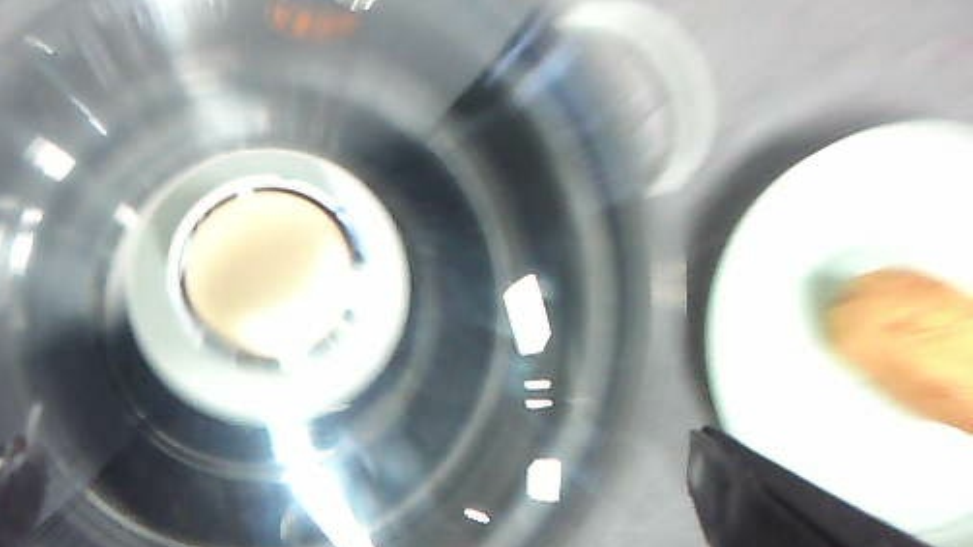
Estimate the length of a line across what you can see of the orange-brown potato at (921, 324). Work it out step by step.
True span ≈ 5.3 cm
Edges: (888, 391), (943, 282)
Apparent span = √((943 - 888)² + (391 - 282)²) = 122 px
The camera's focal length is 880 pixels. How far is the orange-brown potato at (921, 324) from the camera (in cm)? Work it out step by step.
Depth = focal length × true span / apparent span = 880 × 5.3 / 122 = 38.2 cm
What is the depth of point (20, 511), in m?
0.105
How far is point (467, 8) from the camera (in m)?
0.278
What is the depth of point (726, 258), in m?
0.420
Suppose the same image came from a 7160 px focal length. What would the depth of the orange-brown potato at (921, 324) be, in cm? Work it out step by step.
Depth = focal length × true span / apparent span = 7160 × 5.3 / 122 = 311.0 cm
